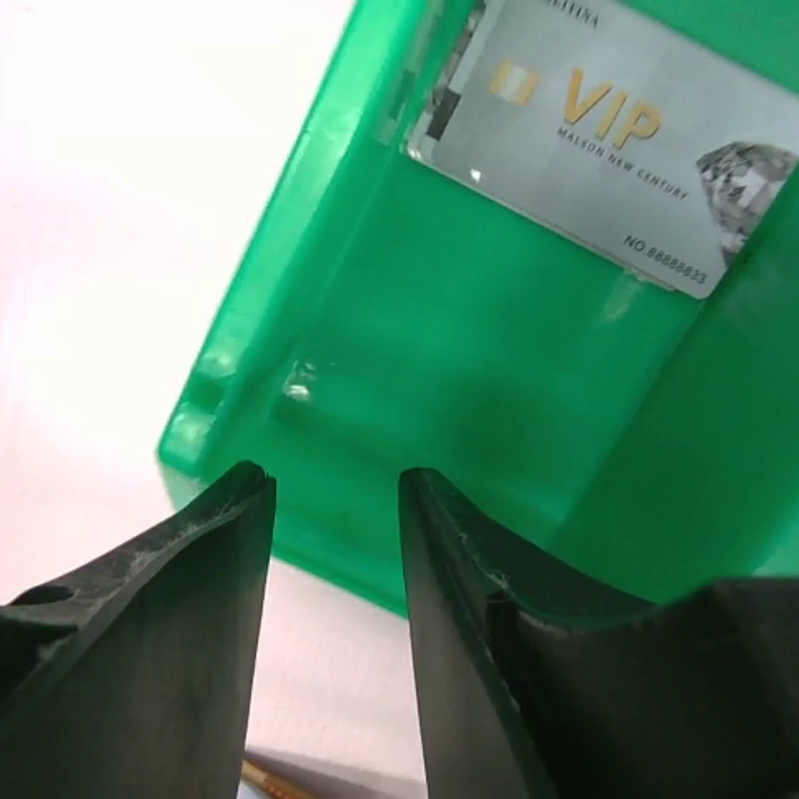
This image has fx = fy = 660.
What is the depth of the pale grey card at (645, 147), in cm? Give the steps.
Actual span ~ 9.4 cm
Edge pixels: (463, 52), (767, 211)
Span in pixels = sqrt((767 - 463)**2 + (211 - 52)**2) = 343 px
Depth = focal length * actual span / span in pixels = 660 * 9.4 / 343 = 18.1 cm
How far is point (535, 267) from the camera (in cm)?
19.0
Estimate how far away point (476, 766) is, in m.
0.073
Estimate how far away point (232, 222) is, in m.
0.195
